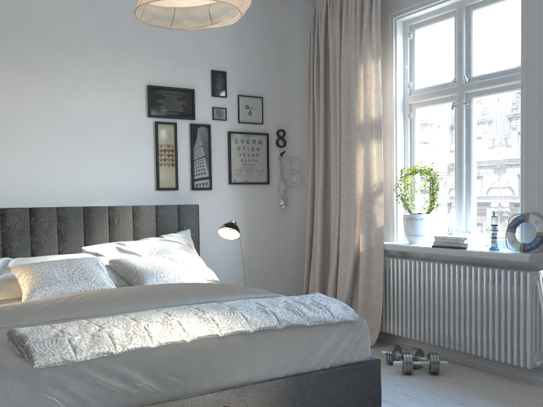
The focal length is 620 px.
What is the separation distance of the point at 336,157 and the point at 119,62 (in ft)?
5.64

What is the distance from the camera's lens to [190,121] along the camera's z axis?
15.6 feet

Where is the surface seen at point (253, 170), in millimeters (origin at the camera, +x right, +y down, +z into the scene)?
(-140, -267, 5042)

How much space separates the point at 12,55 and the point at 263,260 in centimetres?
235

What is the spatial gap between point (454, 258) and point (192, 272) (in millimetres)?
1709

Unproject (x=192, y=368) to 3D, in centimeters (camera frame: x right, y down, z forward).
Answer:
(-30, 63, 236)

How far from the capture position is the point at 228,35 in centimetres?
494

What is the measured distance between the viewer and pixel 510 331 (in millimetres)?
3496

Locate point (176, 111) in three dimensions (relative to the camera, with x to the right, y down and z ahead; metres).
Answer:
(-0.70, -0.69, 4.70)

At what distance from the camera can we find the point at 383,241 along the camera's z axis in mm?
4344

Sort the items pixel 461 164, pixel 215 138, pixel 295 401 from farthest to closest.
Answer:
pixel 215 138, pixel 461 164, pixel 295 401

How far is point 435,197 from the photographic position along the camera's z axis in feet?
13.8

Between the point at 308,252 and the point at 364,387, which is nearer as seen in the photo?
the point at 364,387

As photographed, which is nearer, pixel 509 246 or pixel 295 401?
pixel 295 401

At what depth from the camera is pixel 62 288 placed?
341 centimetres

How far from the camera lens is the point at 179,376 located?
233cm

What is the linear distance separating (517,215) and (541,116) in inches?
25.3

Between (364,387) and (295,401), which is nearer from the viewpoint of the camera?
(295,401)

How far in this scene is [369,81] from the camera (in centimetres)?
441

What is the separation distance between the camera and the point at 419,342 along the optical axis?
4.29 meters

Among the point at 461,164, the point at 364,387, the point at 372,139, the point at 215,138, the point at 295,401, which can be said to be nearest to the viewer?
the point at 295,401

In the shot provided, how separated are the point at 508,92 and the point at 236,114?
209 cm

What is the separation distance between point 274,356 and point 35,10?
2.97 meters
